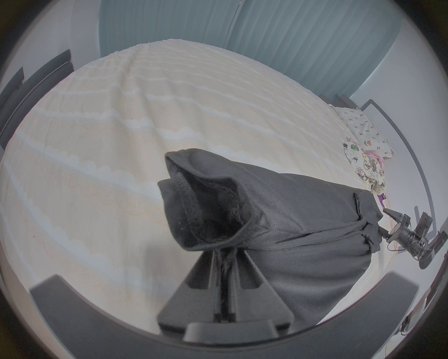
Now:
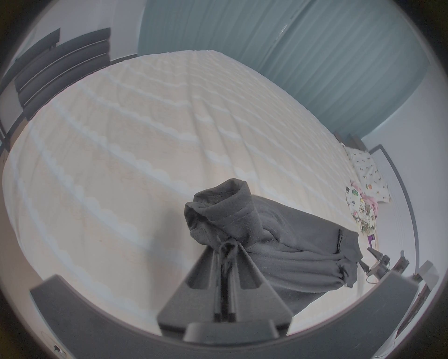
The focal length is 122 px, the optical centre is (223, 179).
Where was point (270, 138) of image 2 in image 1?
[225, 94]
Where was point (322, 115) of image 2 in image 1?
[303, 79]
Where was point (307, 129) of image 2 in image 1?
[283, 88]
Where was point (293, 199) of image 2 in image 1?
[265, 156]
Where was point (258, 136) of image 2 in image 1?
[207, 94]
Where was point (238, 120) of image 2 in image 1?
[179, 84]
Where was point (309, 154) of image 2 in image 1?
[287, 108]
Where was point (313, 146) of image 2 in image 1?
[292, 102]
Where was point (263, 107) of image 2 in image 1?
[219, 71]
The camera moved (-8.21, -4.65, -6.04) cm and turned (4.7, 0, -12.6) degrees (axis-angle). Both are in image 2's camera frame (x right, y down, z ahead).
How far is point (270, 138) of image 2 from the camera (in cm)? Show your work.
Match in image 1: (225, 94)
Lens distortion: too large to triangulate
Estimated depth ≈ 29.8 cm
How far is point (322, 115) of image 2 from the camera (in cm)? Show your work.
Match in image 1: (303, 79)
Lens distortion: too large to triangulate
Estimated depth ≈ 112.6 cm
